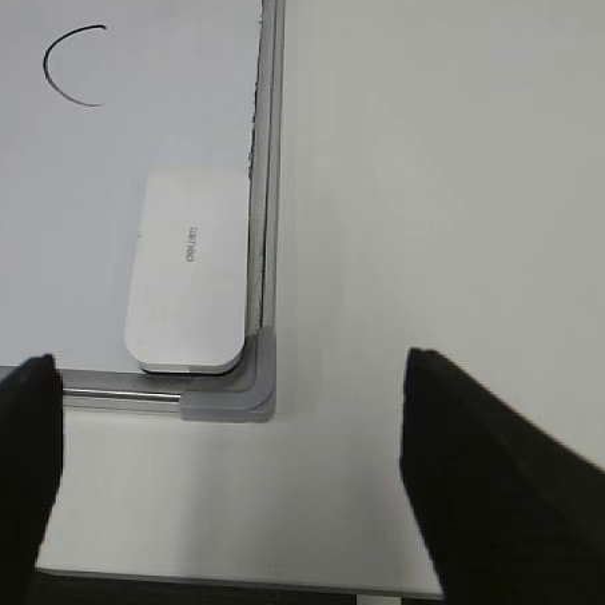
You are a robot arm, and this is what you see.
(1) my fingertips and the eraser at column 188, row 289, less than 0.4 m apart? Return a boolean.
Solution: True
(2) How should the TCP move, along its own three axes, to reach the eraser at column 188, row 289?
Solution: Left: 0.018 m / down: 0.083 m / forward: 0.208 m
